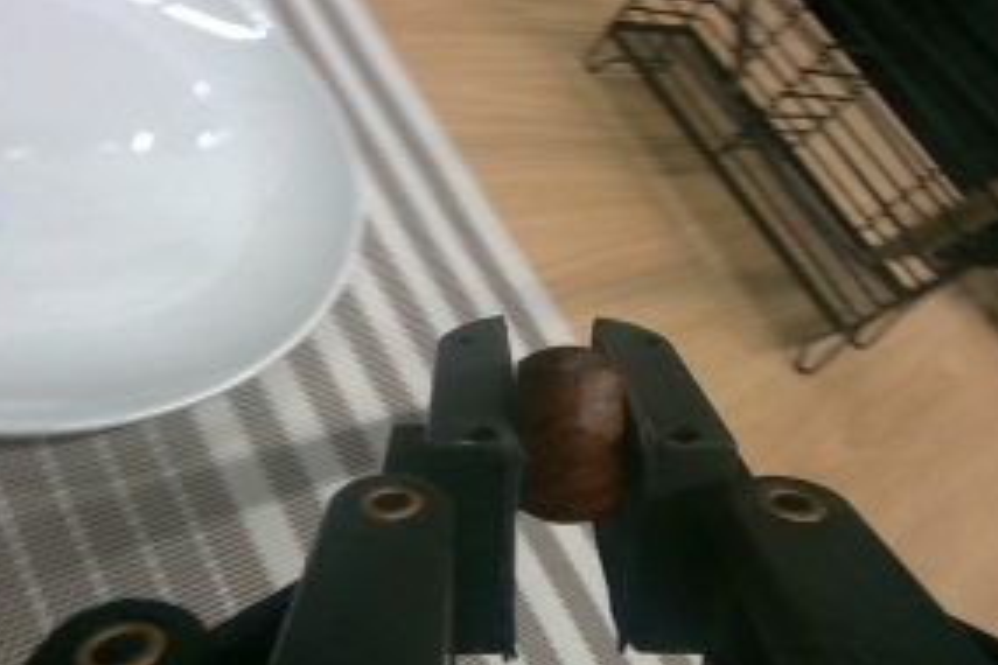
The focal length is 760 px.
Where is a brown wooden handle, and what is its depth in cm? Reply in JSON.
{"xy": [569, 432], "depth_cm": 8.6}
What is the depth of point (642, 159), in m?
0.400
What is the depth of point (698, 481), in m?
0.078
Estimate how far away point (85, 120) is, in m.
0.241
